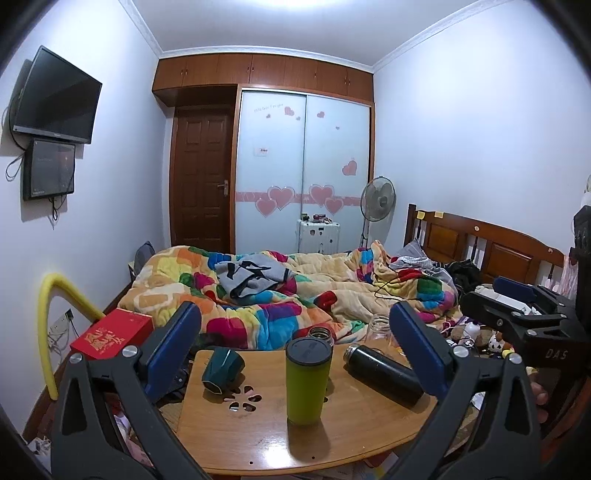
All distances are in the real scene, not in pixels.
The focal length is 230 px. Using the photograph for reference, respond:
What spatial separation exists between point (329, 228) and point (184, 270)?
1333 mm

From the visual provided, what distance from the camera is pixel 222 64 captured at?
182.5cm

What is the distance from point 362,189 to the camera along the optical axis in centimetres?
249.6

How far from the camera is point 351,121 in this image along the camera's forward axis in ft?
7.500

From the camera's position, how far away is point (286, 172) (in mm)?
2312

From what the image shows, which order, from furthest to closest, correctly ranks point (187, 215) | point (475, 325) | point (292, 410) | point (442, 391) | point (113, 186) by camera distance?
point (187, 215) → point (113, 186) → point (475, 325) → point (292, 410) → point (442, 391)

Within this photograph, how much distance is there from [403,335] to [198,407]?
41.8 cm

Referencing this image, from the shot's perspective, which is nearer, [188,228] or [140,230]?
[140,230]

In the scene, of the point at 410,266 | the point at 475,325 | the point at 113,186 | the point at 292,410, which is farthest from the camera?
the point at 113,186

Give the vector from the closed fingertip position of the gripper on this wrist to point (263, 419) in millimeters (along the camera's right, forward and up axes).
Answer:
(-59, 180, -292)

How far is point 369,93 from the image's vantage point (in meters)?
2.228

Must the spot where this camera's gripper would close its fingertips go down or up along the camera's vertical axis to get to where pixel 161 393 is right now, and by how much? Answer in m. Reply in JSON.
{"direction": "down", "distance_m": 0.032}

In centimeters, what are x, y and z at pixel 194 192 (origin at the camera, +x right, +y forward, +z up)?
(-132.0, 272.3, 60.0)

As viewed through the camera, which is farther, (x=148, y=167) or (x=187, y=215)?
(x=187, y=215)

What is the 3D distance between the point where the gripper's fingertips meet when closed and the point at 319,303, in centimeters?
78.9

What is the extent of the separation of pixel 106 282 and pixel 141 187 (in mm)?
1119

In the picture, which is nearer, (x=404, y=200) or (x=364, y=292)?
(x=364, y=292)

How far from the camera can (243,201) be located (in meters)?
2.300

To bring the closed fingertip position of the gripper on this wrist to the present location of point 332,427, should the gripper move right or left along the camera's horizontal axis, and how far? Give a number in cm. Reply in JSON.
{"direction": "right", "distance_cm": 6.5}

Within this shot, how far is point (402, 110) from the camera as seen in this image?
1.792 m

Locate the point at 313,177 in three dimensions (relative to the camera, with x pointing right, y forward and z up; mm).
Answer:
(188, 2367, 652)

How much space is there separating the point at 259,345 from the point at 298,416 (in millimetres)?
402

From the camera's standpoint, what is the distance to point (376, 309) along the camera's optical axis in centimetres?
85.3

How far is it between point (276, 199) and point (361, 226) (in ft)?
3.381

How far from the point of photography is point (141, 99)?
5.113 ft

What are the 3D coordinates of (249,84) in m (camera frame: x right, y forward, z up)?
(-0.483, 1.955, 1.614)

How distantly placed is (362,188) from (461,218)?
1.385 m
